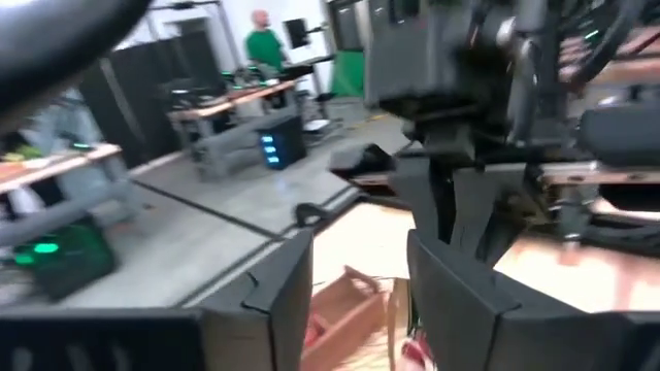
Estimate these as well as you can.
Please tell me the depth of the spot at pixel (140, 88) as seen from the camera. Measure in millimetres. 3997 millimeters
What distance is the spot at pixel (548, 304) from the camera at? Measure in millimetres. 60 millimeters
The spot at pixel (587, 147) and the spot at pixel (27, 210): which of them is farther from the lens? the spot at pixel (27, 210)
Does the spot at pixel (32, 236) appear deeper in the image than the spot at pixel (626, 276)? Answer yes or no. yes
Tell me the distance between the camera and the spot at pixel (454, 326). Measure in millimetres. 73 millimeters
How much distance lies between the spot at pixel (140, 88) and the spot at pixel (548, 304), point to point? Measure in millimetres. 4747 millimeters
